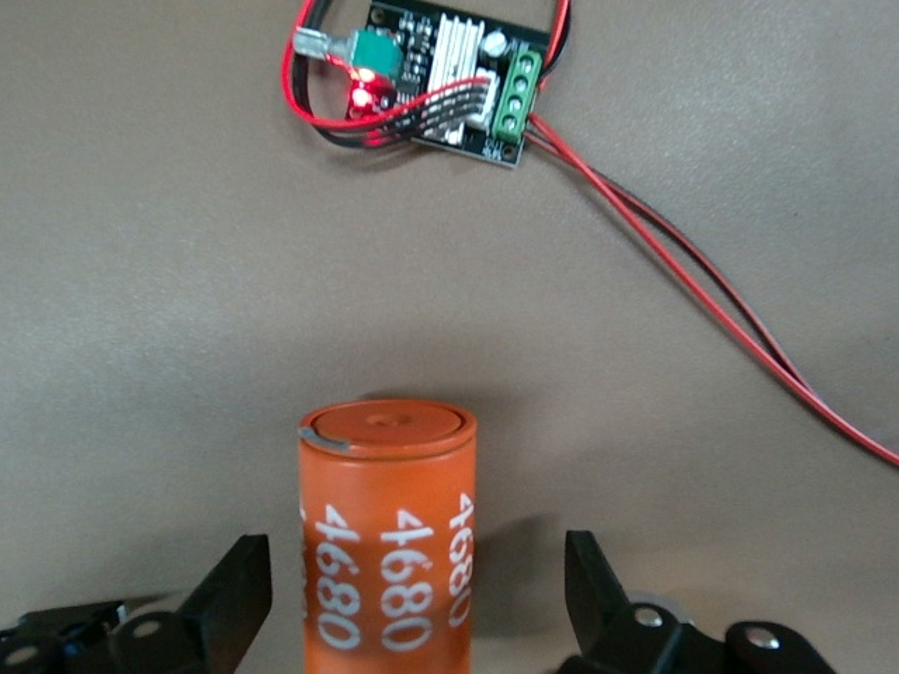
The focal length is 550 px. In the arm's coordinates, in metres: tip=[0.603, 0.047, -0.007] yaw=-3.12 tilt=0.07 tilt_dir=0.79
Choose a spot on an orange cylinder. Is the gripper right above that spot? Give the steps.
Orange cylinder: at (385, 464)
Going straight down, the gripper lands at: (419, 548)
Error right in the picture ≈ -0.002 m
Error up in the picture ≈ 0.041 m
Picture right, in the arm's axes = (cos(yaw), sin(yaw)) = (cos(-3.12), sin(-3.12)) = (-1.000, -0.022)
Picture up, in the arm's axes = (-sin(yaw), cos(yaw)) = (0.022, -1.000)
Move = error right × picture right + error up × picture up = -0.002 × (-1.000, -0.022) + 0.041 × (0.022, -1.000) = (0.003, -0.041) m
Target = tip + move = (0.603, 0.047) + (0.003, -0.041) = (0.606, 0.006) m
Length of the move = √(0.003² + (-0.041)²) = 0.041 m
Lined up (within 0.02 m)? 0.041 ≥ 0.02, so no
